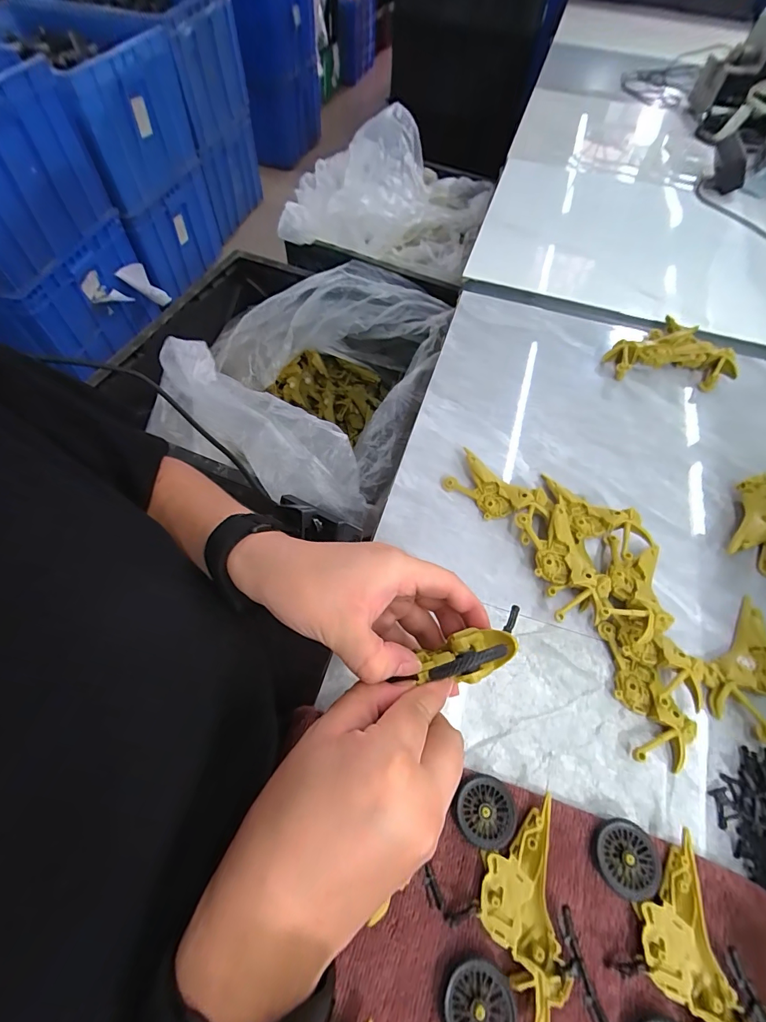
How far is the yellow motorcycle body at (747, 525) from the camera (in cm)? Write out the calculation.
Endpoints: (764, 473), (764, 577)
Actual span ≈ 9.3 cm
Apparent span = 577 - 473 = 104 px
Focal length ≈ 410 px
Depth = focal length × actual span / apparent span = 410 × 9.3 / 104 = 36.7 cm
